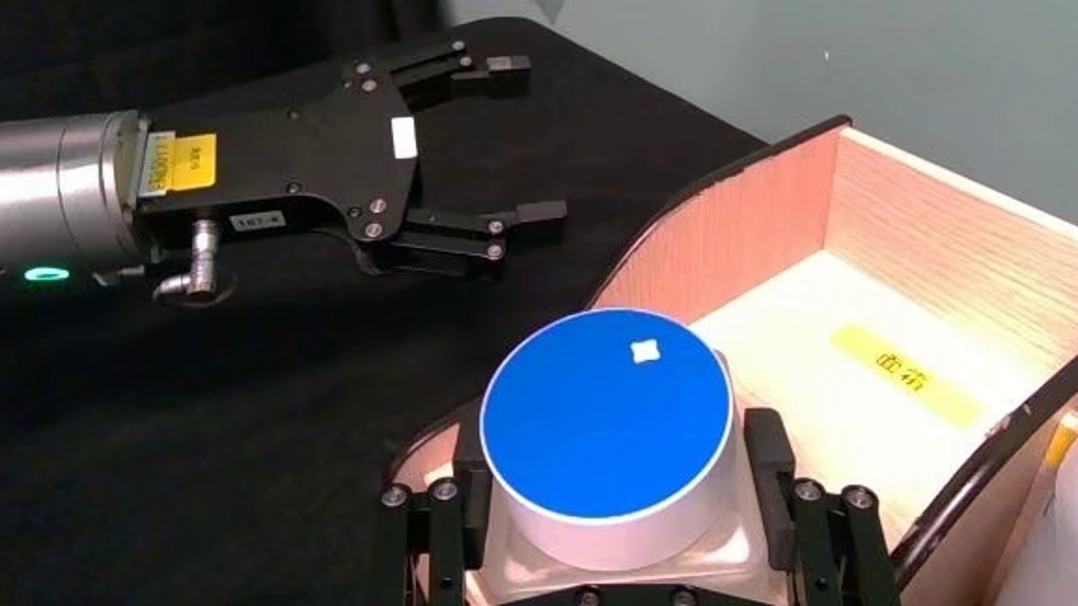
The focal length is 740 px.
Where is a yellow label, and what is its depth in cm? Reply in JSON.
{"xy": [858, 342], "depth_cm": 24.8}
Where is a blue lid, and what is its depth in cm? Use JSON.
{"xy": [605, 416], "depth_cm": 13.5}
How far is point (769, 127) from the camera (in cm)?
52.3
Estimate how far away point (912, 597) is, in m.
0.157
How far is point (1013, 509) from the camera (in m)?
0.176
